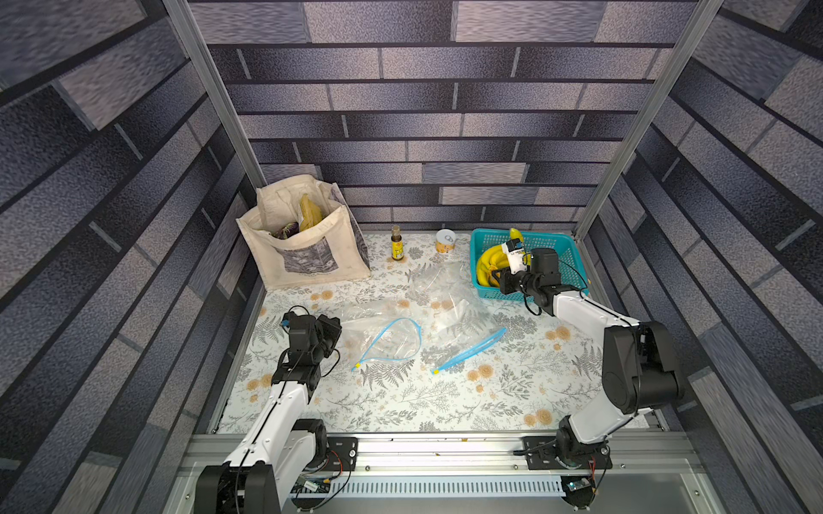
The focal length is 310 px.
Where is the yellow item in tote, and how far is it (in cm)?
(312, 213), 96.9 cm
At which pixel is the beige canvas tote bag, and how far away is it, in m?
(302, 231), 0.855 m
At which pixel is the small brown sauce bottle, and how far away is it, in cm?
(397, 240), 107.7 cm
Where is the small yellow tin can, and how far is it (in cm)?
(445, 238), 113.7 cm
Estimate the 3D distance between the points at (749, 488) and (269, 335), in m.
1.20
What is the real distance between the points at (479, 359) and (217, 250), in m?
0.81
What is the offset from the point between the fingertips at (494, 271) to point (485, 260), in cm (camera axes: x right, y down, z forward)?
-2.0, -3.5, 3.3
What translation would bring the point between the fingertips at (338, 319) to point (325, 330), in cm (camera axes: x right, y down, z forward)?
-0.6, 0.8, -10.4
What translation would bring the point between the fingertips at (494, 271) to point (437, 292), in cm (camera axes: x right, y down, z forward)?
-16.4, 7.4, 10.0
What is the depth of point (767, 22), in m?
0.59
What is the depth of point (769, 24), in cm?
59.2
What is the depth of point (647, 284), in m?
0.91
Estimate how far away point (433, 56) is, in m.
0.81
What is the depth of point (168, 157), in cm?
69.2
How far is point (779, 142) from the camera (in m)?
0.57
